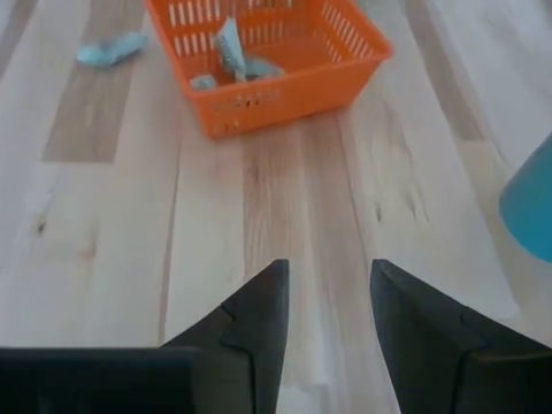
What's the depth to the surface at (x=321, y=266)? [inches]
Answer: 9.2 in
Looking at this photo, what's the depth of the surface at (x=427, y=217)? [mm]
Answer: 259 mm
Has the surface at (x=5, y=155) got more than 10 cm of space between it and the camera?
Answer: Yes
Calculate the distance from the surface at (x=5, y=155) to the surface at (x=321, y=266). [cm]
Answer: 21.8 cm
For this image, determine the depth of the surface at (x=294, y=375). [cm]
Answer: 19.9 cm
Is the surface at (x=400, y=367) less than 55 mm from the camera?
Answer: No
